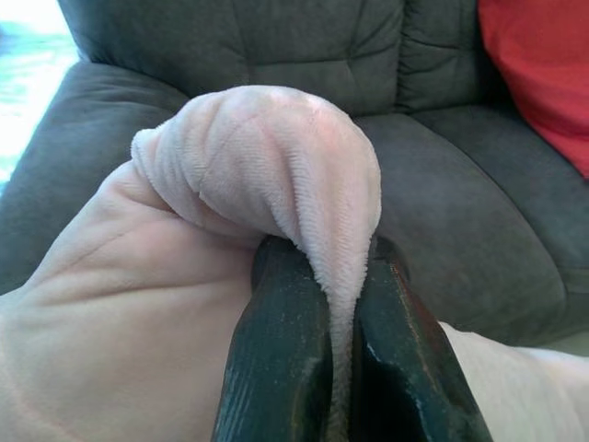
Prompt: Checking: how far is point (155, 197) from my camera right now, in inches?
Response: Maybe 4.5 in.

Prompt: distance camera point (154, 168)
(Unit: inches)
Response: Roughly 4.2 in from the viewpoint.

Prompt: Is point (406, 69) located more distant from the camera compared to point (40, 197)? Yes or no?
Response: Yes

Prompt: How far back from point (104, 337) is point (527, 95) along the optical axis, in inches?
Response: 26.9 in, approximately.

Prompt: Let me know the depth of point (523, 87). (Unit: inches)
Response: The camera is 30.9 in from point (523, 87).

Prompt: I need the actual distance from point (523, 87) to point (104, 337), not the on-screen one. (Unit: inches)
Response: Roughly 36.1 in.

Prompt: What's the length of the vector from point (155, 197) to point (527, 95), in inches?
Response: The distance is about 35.0 in.

